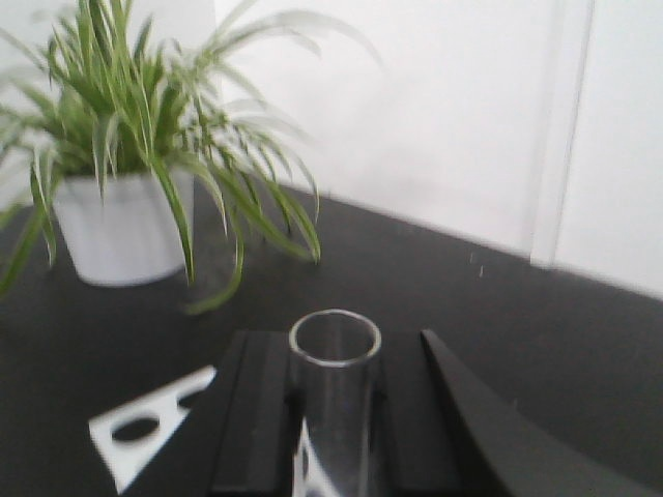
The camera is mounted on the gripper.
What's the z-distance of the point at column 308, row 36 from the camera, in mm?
861mm
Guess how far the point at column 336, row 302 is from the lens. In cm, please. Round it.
56cm
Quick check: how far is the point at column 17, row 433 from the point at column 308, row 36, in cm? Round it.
71cm
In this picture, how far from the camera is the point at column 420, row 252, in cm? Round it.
68cm
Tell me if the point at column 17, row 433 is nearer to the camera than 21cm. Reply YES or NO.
NO
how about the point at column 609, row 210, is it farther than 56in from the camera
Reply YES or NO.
NO
